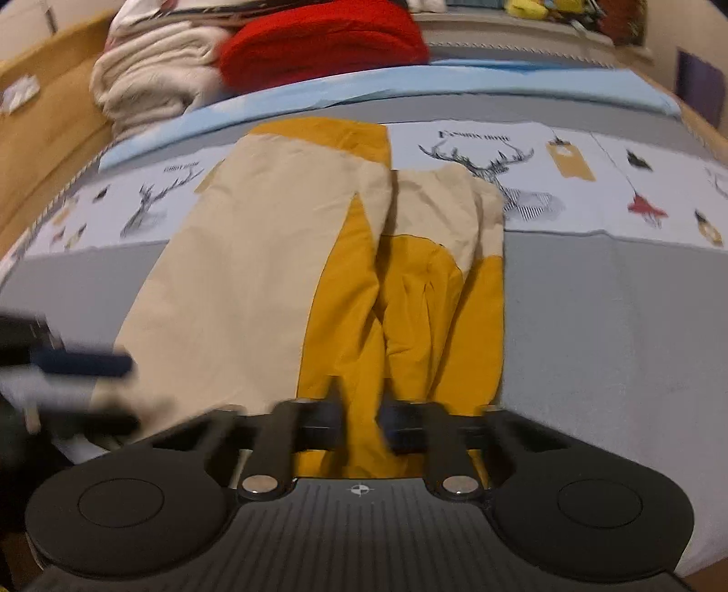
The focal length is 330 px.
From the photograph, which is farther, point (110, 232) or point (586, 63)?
point (586, 63)

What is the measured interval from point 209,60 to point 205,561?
1.129m

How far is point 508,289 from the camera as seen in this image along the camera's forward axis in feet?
0.978

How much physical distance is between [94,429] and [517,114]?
2.443ft

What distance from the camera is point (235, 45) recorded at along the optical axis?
0.669m

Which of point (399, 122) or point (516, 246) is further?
point (399, 122)

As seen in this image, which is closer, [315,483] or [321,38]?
[315,483]

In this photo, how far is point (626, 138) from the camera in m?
0.451

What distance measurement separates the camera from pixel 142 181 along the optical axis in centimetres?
65.1

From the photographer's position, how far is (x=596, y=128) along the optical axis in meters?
0.482

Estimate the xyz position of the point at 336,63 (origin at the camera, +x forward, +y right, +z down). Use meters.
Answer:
(0.719, -0.057, -0.620)

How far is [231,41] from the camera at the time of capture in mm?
693

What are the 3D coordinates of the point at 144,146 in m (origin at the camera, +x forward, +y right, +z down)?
(0.778, -0.630, -0.459)

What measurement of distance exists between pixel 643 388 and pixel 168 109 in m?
1.248

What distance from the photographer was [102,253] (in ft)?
1.626

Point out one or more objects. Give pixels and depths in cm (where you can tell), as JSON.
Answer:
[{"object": "white printed band", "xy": [568, 173]}, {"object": "grey cover", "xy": [614, 342], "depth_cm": 24.1}, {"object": "red blanket", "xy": [318, 41], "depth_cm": 66.1}, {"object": "light blue sheet", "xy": [409, 86], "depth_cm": 65.5}]

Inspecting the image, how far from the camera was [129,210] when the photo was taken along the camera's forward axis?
573 millimetres

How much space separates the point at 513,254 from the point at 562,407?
0.547 feet
